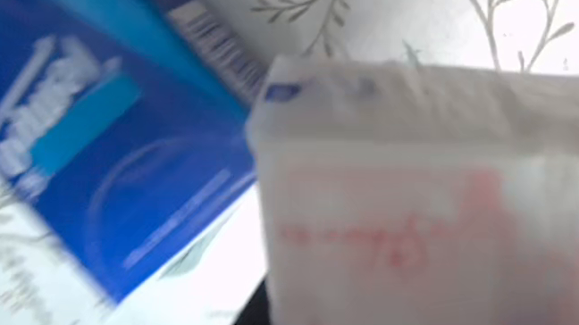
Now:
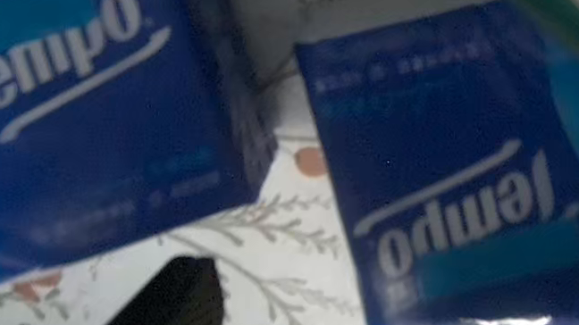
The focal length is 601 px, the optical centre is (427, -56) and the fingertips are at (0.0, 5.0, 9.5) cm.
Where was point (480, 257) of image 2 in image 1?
[71, 129]
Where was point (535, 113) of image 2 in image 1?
[47, 12]
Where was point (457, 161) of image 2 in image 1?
[13, 72]
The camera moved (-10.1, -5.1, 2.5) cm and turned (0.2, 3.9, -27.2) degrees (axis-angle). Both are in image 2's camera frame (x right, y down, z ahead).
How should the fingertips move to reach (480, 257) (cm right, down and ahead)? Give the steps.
Same point in image 1: (71, 129)
Lens distortion: small
With the camera's turn undone = (71, 129) rotated by (-0.2, -3.9, 27.2) degrees = (-35, -62)
Parallax in x = -35 - 480 = -515 px
Pixels from centre = -35 - 427 = -462 px
Depth = (focal length * move right - pixels from centre * move ahead) / parallax = (601 * (-10.1) - (-462) * 2.5) / (-515) = (-6070.1 - (-1155)) / (-515) = -4915.1 / (-515) = 9.5 cm
Right of the camera: about 0.8 cm
Down from the camera: about 4.6 cm
Offset = (right, down, depth) - fingertips = (0.8, 4.6, 9.5) - (0.0, 5.0, 9.5) = (0.8, -0.4, 0.0) cm
Is that point where the fingertips would close? yes
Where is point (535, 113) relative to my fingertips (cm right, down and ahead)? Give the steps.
Same point in image 1: (47, 12)
Lens distortion: small
With the camera's turn undone = (47, 12) rotated by (-0.2, -3.9, 27.2) degrees = (0, -182)
Parallax in x = 0 - 535 = -535 px
Pixels from centre = 0 - 427 = -427 px
Depth = (focal length * move right - pixels from centre * move ahead) / parallax = (601 * (-10.1) - (-427) * 2.5) / (-535) = (-6070.1 - (-1067.5)) / (-535) = -5002.6 / (-535) = 9.4 cm
Right of the camera = (x - centre x) * depth / focal length = (535 - 427) * 9.4 / 601 = 1.7 cm
Down from the camera = (y - centre y) * depth / focal length = (113 - (-56)) * 9.4 / 601 = 2.6 cm
Offset = (right, down, depth) - fingertips = (1.7, 2.6, 9.4) - (0.0, 5.0, 9.5) = (1.7, -2.4, -0.1) cm
Is that point where the fingertips would close? no
